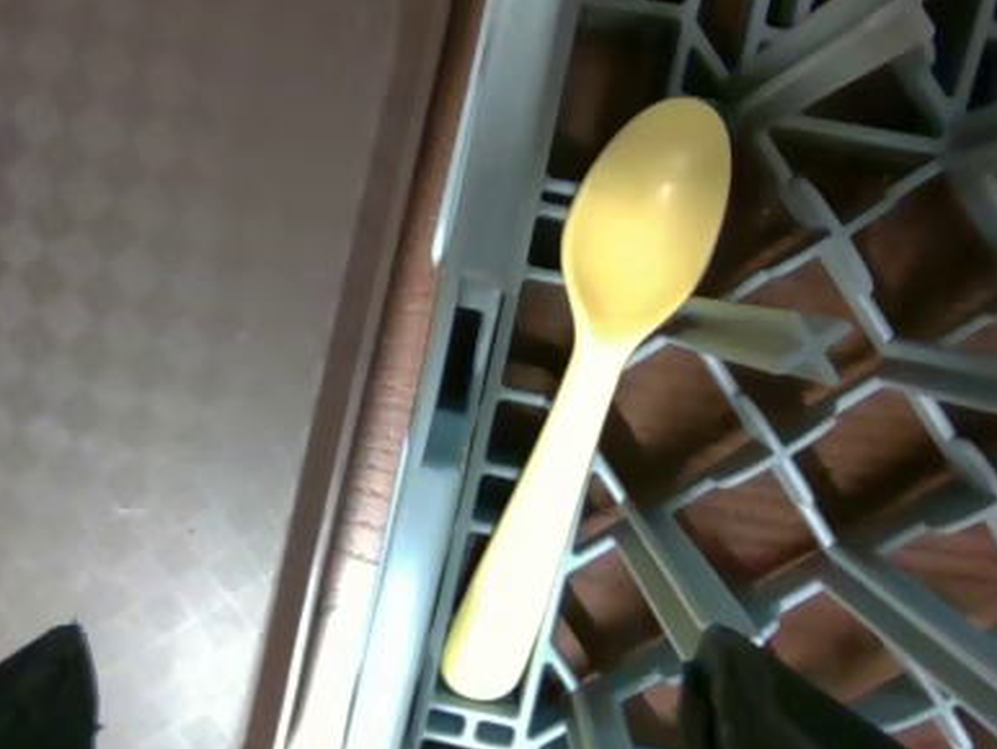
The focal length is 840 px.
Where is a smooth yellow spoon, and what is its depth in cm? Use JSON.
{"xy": [649, 210], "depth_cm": 17.8}
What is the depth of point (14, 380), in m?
0.24
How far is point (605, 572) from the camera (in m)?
0.23
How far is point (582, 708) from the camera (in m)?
0.21
